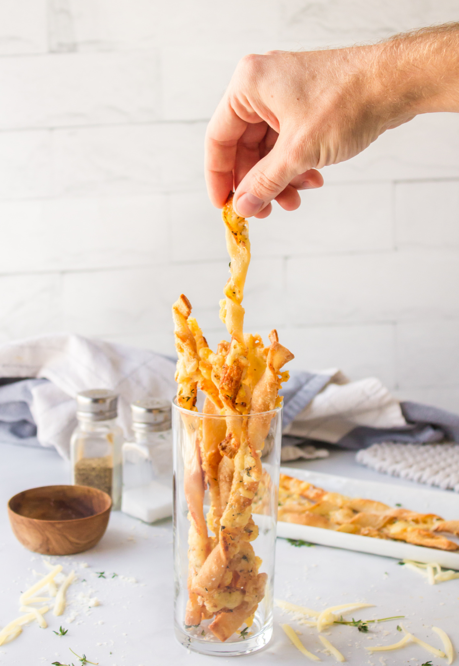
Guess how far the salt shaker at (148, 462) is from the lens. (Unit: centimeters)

76.4

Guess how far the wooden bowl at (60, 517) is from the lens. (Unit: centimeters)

71.1

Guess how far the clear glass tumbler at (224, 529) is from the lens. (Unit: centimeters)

55.0

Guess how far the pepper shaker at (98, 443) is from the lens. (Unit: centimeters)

77.9

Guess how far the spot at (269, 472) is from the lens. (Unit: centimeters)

57.2

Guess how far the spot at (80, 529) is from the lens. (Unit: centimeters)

66.7

